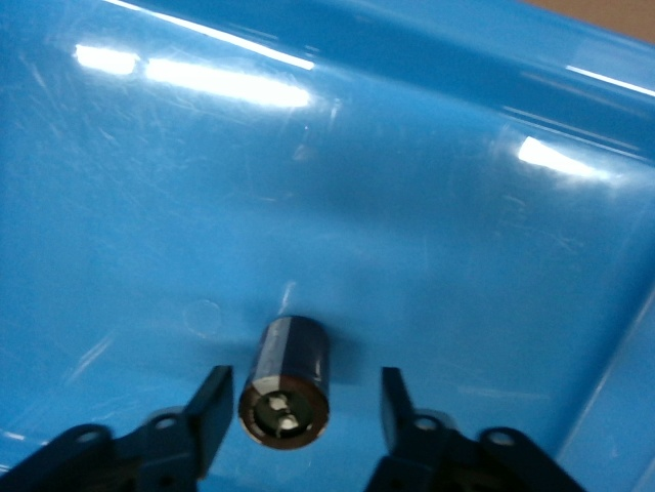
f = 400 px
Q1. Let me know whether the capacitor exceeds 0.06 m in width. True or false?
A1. False.

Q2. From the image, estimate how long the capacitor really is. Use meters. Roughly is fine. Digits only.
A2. 0.05

